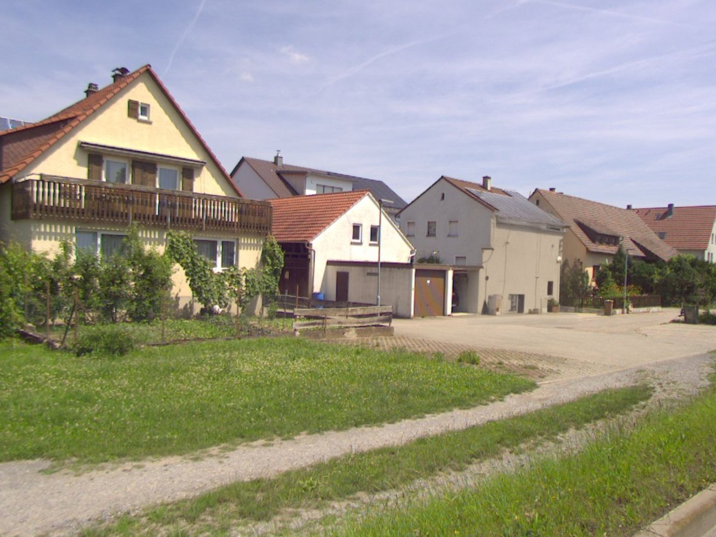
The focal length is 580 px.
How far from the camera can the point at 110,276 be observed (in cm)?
1755

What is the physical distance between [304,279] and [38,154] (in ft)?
48.0

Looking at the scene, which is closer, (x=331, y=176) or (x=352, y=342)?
(x=352, y=342)

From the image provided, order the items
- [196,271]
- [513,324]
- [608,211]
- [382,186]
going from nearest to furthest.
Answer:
[196,271], [513,324], [382,186], [608,211]

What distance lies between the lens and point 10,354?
11315 millimetres

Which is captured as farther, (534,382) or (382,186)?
(382,186)

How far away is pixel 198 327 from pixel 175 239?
188 inches

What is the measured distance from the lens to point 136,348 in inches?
470

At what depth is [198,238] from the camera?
22.0m

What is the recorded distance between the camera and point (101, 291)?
57.0 ft

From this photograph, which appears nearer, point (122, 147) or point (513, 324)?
point (122, 147)

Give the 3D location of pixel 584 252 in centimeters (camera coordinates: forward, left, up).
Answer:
(5402, -2089, 137)

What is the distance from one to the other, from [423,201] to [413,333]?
93.7 ft

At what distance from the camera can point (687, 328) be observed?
2496cm

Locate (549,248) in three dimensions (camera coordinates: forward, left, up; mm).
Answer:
(48527, -15892, 1566)

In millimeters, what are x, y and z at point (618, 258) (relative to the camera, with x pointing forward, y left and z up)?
(51087, -22674, 816)

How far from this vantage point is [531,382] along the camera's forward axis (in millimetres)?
10311

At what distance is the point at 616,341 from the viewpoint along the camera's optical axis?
1849 centimetres

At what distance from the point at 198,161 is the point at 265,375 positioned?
53.0ft

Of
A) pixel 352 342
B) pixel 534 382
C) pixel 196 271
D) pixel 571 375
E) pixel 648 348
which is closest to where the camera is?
pixel 534 382

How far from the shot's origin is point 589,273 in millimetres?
53816

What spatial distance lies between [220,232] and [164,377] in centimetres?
1344

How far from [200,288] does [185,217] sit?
264 cm
